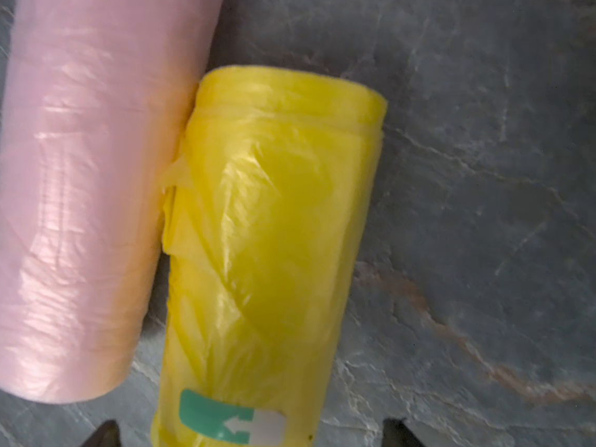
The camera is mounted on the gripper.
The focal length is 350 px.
Query: Would you say the surface at 457,186 or the surface at 186,350 is farther from the camera?
Result: the surface at 457,186
Query: Locate a pink roll with one point.
Result: 91,184
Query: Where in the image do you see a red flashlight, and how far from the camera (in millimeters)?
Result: can't see any red flashlight
